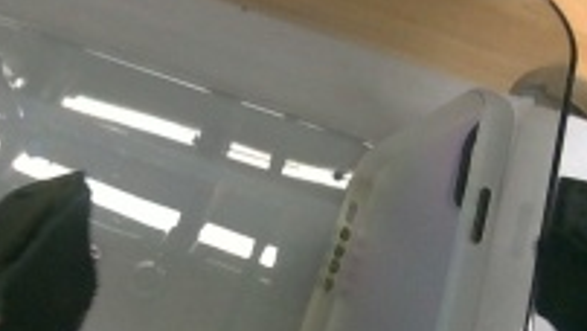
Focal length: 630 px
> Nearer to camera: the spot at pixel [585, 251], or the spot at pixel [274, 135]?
The spot at pixel [585, 251].
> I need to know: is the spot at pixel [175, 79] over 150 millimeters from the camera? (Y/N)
Y.
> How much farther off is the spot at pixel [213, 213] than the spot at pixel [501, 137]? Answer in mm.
59 millimeters.
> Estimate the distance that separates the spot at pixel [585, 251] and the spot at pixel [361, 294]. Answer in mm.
139 millimeters.
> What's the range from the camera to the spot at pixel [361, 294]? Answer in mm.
221 millimeters.
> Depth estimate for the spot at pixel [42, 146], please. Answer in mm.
236 millimeters.
